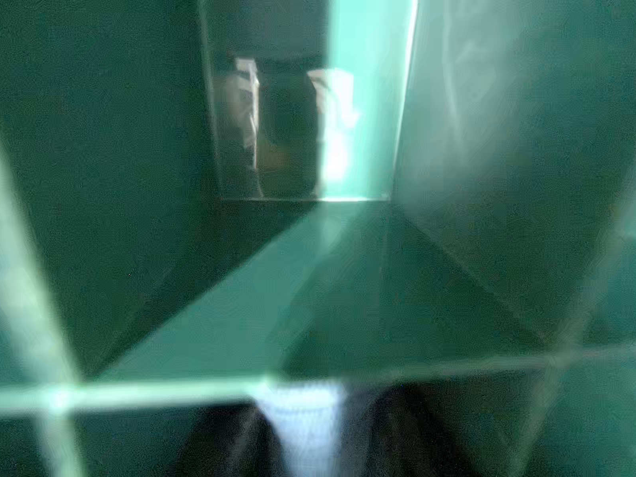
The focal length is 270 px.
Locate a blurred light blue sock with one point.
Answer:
[307, 421]

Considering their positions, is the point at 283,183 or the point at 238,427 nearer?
the point at 238,427

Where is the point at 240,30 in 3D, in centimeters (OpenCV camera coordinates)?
(-2.2, -5.6, 7.6)

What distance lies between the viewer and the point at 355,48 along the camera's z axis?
0.080 meters

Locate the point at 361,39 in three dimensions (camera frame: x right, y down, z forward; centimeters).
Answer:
(1.3, -5.6, 7.9)

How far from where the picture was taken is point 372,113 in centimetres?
8.7

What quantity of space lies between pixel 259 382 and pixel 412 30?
0.096m

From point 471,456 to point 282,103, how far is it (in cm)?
10.1

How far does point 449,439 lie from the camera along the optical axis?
6.4 centimetres

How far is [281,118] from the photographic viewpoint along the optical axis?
8.5cm

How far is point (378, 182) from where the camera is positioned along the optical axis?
9.3cm

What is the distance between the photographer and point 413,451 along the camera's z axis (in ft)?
0.204

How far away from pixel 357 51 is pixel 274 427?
0.334 ft

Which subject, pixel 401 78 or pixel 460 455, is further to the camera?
pixel 401 78

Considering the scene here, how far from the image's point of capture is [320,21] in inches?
3.01

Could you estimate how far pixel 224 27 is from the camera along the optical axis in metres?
0.076

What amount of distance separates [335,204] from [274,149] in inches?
1.04
